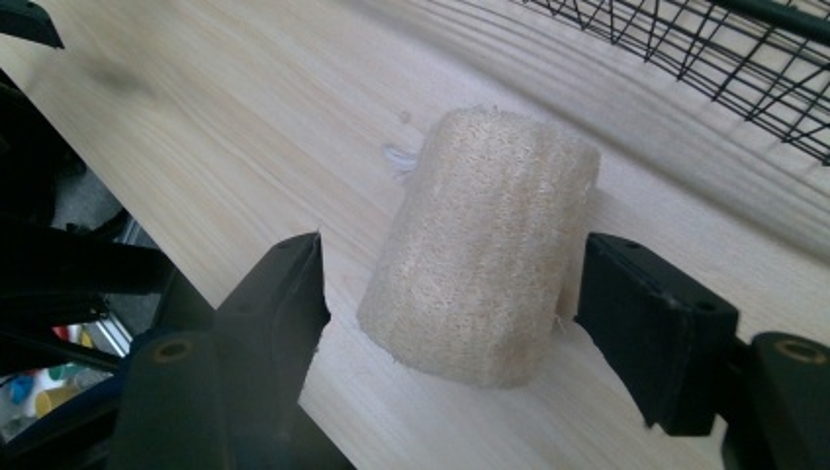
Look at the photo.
> Length of the loofah-like sponge (longest side)?
0.079 meters
